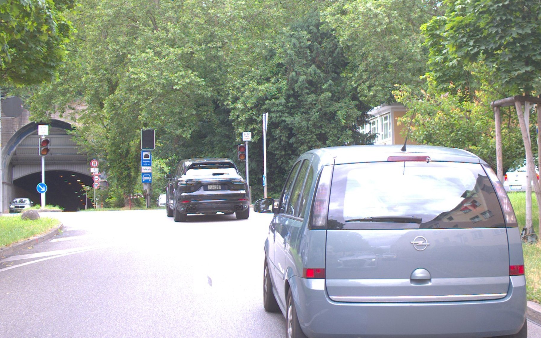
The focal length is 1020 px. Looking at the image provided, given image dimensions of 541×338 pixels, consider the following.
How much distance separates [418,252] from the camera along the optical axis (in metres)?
6.27

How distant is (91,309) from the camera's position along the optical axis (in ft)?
33.8

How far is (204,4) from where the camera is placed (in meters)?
48.7

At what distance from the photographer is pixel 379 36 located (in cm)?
4963

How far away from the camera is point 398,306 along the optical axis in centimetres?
616

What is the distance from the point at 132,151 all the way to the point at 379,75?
2205 centimetres

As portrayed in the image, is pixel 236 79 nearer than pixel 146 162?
Yes

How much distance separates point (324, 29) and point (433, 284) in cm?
4349

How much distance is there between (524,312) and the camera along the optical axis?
629 centimetres

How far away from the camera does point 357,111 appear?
47.3 m

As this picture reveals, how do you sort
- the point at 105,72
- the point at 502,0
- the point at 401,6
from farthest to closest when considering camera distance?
1. the point at 105,72
2. the point at 401,6
3. the point at 502,0

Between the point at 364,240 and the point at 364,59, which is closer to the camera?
the point at 364,240

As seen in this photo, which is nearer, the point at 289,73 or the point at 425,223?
the point at 425,223

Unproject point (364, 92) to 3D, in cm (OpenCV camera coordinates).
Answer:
(444, -361, 4823)

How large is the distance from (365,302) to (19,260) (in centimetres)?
1010

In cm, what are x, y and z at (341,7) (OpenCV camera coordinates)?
(332, -751, 4794)

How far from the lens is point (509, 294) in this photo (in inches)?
248

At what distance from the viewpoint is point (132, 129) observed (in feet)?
189

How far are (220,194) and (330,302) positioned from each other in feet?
64.3

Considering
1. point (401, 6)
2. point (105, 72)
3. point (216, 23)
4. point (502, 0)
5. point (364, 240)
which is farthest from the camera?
point (105, 72)

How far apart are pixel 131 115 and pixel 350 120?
16.0 m

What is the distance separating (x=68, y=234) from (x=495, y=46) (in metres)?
11.0

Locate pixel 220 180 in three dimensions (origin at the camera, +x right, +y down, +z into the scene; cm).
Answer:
(-126, 30, 2580)
